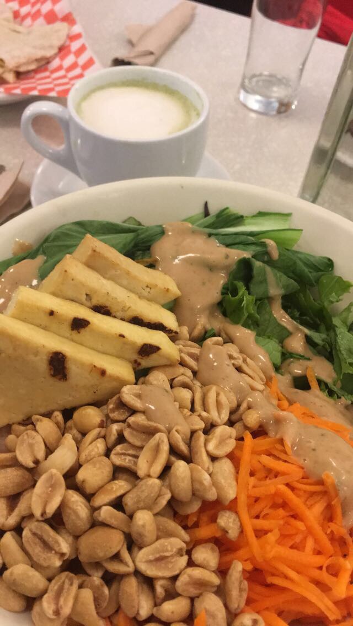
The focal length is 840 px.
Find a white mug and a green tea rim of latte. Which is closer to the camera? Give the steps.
White mug: pixel (120, 152), depth ≈ 53.3 cm
Green tea rim of latte: pixel (146, 82), depth ≈ 60.4 cm
Comparison: 53.3 < 60.4
Closer: white mug
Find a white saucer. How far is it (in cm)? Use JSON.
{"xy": [70, 182], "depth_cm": 60.7}
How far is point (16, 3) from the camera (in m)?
0.754
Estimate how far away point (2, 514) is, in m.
0.389
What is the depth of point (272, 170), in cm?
65.2
